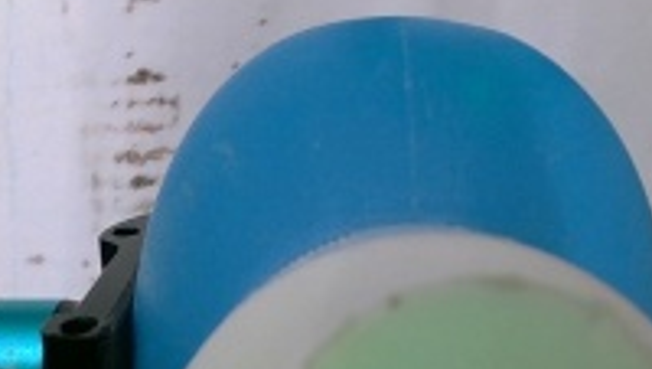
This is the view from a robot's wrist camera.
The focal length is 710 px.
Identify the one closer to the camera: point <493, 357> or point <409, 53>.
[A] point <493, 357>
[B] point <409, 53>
A
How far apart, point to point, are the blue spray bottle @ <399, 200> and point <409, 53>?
0.022 m.
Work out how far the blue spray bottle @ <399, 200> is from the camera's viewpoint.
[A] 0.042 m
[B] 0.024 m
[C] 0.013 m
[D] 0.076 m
D
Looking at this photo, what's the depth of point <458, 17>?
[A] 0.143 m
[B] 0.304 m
B
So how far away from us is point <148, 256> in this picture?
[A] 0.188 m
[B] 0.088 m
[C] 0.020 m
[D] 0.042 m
B
